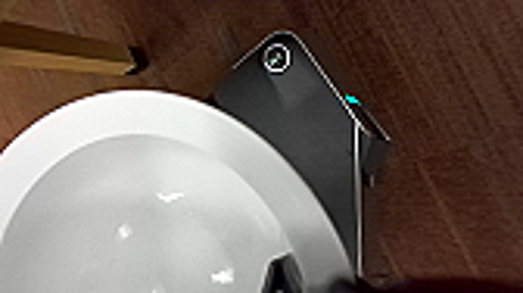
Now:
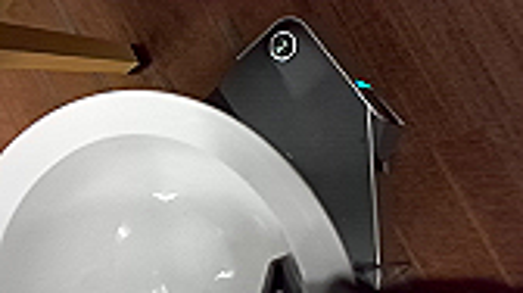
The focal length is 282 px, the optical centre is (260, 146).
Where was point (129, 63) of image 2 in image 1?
[126, 65]
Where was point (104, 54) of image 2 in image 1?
[102, 55]
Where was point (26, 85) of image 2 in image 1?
[21, 81]
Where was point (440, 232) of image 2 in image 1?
[424, 246]
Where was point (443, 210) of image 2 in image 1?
[427, 225]
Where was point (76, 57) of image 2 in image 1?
[73, 57]
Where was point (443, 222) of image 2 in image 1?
[427, 237]
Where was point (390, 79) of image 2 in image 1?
[381, 95]
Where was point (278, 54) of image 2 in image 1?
[272, 66]
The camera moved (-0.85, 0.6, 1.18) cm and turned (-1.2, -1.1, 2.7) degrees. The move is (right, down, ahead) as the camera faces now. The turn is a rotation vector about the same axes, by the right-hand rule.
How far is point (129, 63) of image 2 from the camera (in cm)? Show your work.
Same point in image 1: (126, 65)
Lens distortion: small
Corrected for the turn = (126, 65) rotated by (1.2, 1.1, -2.7) degrees = (128, 66)
Shift in y = 66 - 63 = 3 px, too small to triangulate
Depth ≈ 93.7 cm
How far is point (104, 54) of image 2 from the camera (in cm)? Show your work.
Same point in image 1: (102, 55)
Lens distortion: small
Corrected for the turn = (102, 55) rotated by (1.2, 1.1, -2.7) degrees = (104, 57)
Shift in y = 57 - 54 = 3 px, too small to triangulate
Depth ≈ 85.6 cm
